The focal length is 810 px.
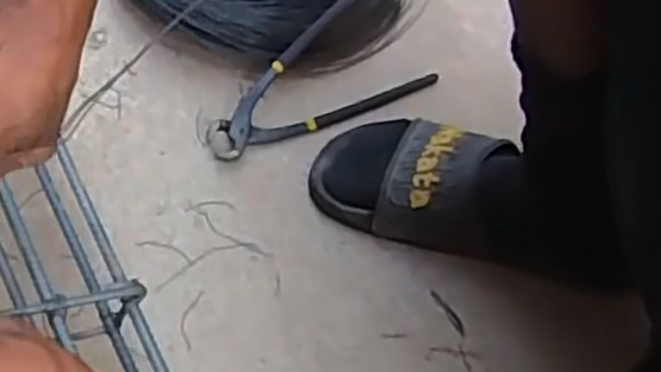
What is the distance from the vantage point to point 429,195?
64.0cm

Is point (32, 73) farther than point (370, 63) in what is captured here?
No

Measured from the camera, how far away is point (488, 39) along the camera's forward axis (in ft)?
2.535

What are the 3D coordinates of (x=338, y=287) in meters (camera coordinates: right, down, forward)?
(0.005, 0.082, 0.654)

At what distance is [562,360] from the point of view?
641mm

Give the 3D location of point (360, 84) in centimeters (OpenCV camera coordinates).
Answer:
(2.5, -9.1, 75.1)

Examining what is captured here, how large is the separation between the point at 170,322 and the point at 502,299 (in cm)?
26.2

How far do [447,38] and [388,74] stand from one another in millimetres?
66

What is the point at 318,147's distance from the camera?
0.706 m

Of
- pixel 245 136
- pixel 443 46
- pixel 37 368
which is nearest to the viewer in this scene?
pixel 37 368

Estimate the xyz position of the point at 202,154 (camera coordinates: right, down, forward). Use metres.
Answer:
(-0.112, -0.028, 0.697)

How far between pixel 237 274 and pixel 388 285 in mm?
122

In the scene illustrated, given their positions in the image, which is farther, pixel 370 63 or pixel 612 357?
pixel 370 63

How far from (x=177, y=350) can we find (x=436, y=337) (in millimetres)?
201

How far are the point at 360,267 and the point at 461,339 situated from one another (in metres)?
0.095

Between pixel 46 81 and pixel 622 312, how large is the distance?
473 mm

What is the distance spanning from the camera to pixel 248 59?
74.1cm

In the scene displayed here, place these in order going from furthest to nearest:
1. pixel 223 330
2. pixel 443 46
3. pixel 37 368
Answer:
pixel 443 46 → pixel 223 330 → pixel 37 368

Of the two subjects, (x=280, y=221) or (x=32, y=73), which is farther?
(x=280, y=221)

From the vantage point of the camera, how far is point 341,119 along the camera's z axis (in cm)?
72.4

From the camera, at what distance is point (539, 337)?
648mm

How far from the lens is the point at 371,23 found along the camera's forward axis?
76.5cm

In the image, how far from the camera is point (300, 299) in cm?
64.5
